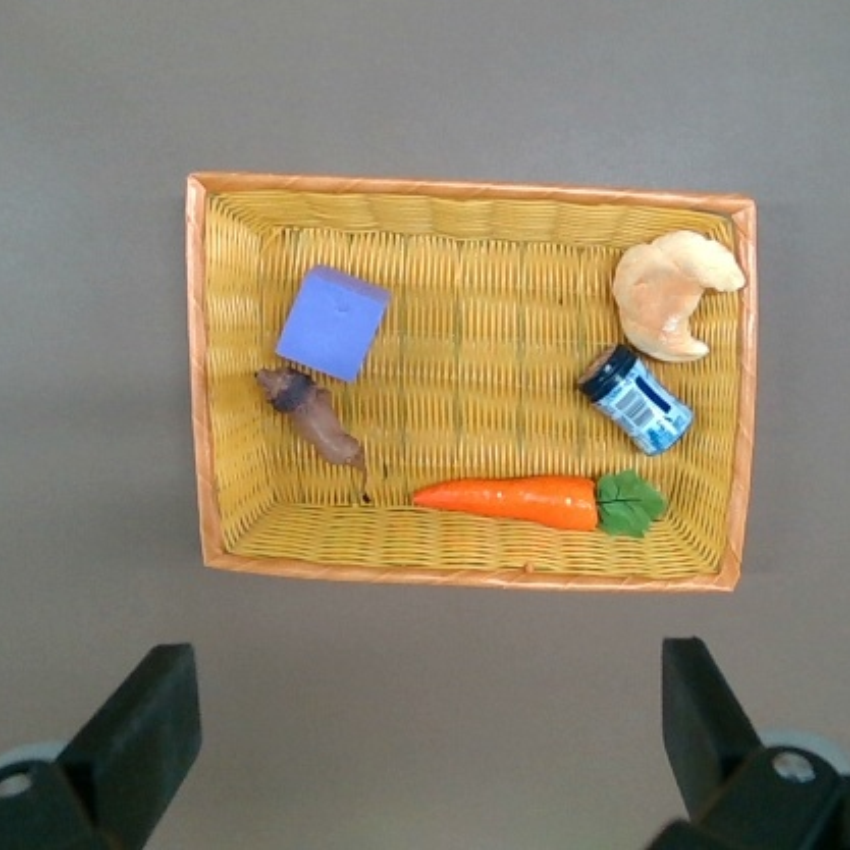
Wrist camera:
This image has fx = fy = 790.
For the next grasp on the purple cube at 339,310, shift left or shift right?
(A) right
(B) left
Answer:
B
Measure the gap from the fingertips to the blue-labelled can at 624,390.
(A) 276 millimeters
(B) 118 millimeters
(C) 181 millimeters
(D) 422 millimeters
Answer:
D
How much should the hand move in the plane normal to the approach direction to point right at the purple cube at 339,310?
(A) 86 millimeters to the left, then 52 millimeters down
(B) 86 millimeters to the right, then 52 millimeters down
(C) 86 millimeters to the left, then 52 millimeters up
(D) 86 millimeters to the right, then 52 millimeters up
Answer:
C
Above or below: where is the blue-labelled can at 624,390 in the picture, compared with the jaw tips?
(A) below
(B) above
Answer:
B
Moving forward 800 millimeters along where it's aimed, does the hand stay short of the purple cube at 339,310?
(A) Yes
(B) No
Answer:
B
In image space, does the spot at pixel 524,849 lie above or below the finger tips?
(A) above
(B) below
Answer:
B
